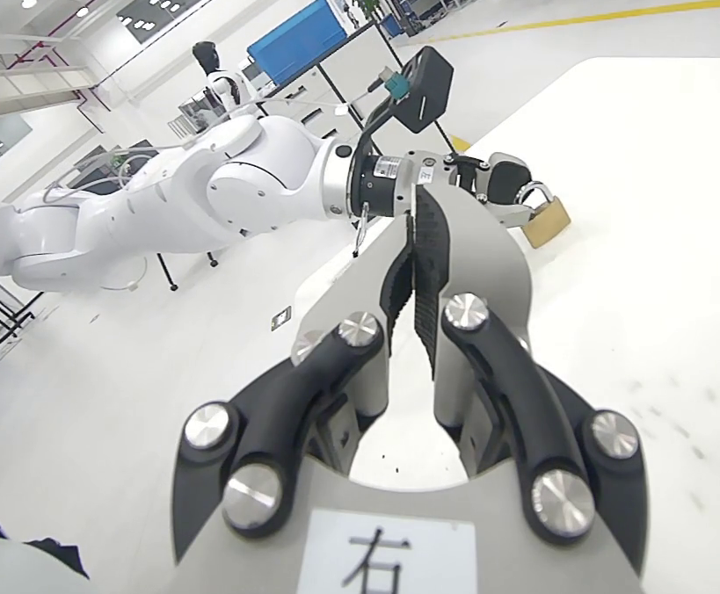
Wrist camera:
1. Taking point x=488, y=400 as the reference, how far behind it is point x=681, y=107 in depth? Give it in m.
My estimate is 0.287 metres.
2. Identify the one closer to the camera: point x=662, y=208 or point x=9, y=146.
Point x=662, y=208 is closer to the camera.
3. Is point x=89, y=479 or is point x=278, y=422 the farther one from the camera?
Point x=89, y=479 is farther.
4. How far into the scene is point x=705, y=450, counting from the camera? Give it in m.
I'd say 0.207 metres.
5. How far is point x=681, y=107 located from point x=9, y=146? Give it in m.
I'd say 6.833 metres.
